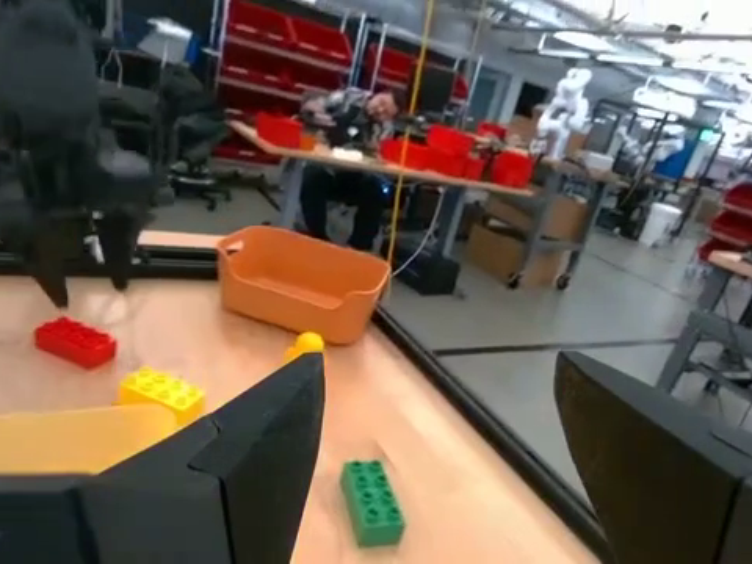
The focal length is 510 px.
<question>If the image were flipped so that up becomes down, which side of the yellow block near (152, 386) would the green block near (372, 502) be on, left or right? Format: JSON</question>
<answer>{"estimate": "right"}</answer>
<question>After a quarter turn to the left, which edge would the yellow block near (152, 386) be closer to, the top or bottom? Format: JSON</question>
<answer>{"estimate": "bottom"}</answer>
